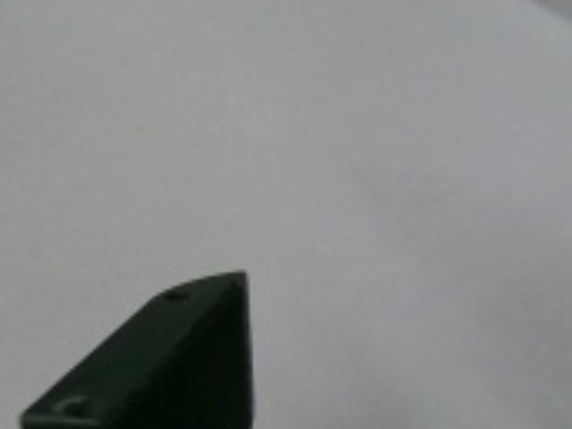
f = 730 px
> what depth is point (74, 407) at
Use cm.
6.9 cm
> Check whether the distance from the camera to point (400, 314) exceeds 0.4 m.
no
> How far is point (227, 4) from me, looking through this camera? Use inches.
10.3 in
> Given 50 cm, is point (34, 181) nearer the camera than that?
yes
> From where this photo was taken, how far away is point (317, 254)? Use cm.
17.2 cm
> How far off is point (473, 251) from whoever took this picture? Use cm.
16.0 cm
